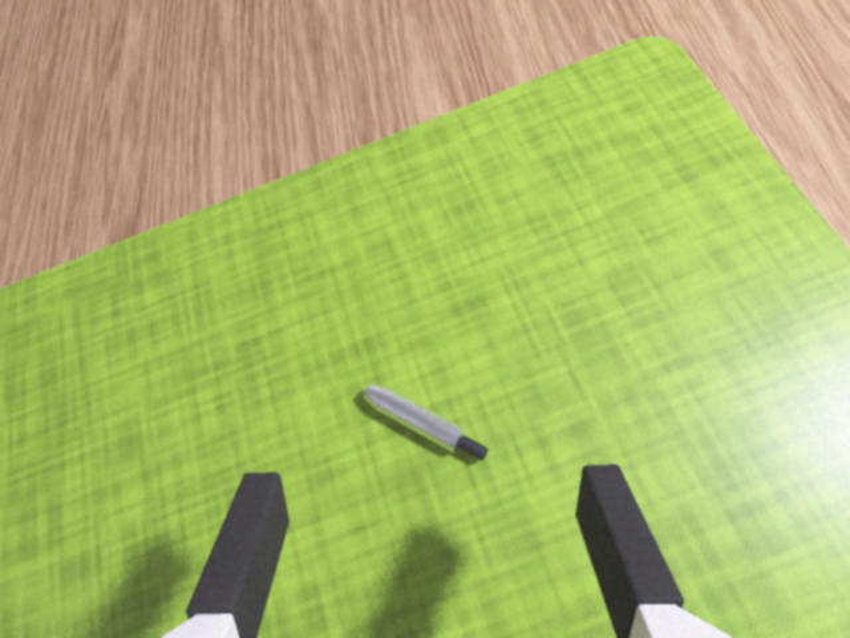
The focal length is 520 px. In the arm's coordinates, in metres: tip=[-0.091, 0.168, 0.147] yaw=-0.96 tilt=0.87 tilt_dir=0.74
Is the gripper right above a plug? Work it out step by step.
Plug: pixel (424, 422)
Spot straight below the gripper: (455, 506)
Offset right in the image ≈ -0.010 m
Offset up in the image ≈ 0.029 m
Image right, in the arm's axes = (cos(yaw), sin(yaw)) = (cos(-0.96), sin(-0.96)) = (0.574, -0.819)
Image up, in the arm's axes = (-sin(yaw), cos(yaw)) = (0.819, 0.574)
Move = offset right × image right + offset up × image up = -0.010 × (0.574, -0.819) + 0.029 × (0.819, 0.574) = (0.018, 0.025) m
Goal = tip + move = (-0.091, 0.168) + (0.018, 0.025) = (-0.073, 0.193) m
Distance to move = √(0.018² + 0.025²) = 0.031 m
Lined up (within 0.02 m)? 0.031 ≥ 0.02, so no
